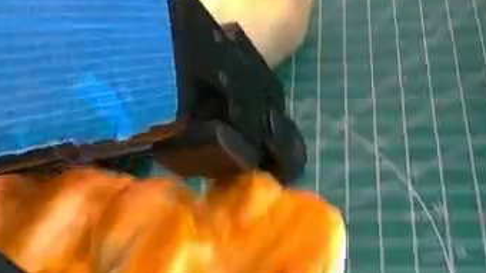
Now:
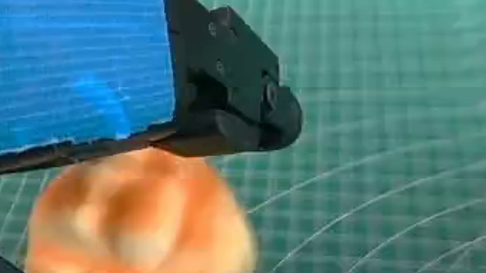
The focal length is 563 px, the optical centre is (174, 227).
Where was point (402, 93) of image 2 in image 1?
out of view
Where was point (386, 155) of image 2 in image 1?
out of view
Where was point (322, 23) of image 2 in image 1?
out of view
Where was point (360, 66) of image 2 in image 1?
out of view
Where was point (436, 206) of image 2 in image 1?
out of view
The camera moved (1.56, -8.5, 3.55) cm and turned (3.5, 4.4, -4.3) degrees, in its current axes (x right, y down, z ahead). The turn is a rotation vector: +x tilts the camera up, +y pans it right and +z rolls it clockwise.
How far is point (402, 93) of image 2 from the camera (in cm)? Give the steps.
In image 1: out of view, so can't triangulate
Depth by eye ≈ 24.5 cm
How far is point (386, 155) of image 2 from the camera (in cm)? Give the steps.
In image 1: out of view, so can't triangulate
Depth by eye ≈ 22.6 cm
